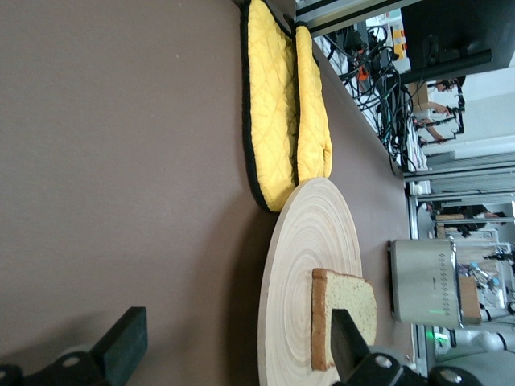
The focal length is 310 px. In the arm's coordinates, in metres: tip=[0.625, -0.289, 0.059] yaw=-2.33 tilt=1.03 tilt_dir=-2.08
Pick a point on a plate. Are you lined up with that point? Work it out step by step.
Plate: at (309, 241)
Where the gripper would land if lowered straight down: (154, 301)
Gap right in the image ≈ 0.200 m
Gap up in the image ≈ 0.033 m
Image right, in the arm's axes = (cos(yaw), sin(yaw)) = (cos(-2.33), sin(-2.33)) = (-0.688, -0.725)
Image up, in the arm's axes = (-sin(yaw), cos(yaw)) = (0.725, -0.688)
Move = gap right × image right + gap up × image up = 0.200 × (-0.688, -0.725) + 0.033 × (0.725, -0.688) = (-0.114, -0.168) m
New position = tip + move = (0.625, -0.289) + (-0.114, -0.168) = (0.511, -0.457) m
Length of the move = √((-0.114)² + (-0.168)²) = 0.203 m
Lined up (within 0.02 m)? 0.203 ≥ 0.02, so no
